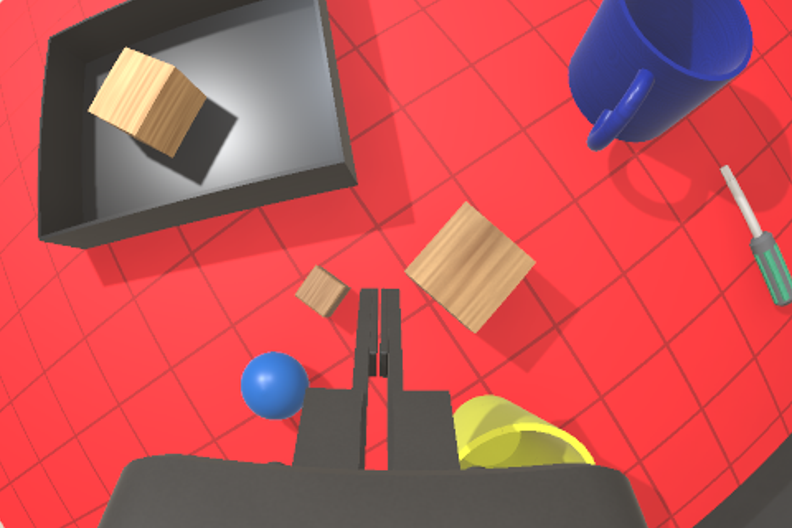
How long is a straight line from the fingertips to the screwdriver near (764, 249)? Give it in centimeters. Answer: Close to 26.7 cm.
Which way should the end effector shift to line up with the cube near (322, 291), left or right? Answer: Left, no doubt.
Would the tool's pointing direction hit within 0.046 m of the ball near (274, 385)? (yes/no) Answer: No
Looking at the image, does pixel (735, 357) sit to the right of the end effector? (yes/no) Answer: Yes
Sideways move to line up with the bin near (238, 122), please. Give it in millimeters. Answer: It's 96 mm left.
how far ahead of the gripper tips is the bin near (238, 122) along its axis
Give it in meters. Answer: 0.169 m.
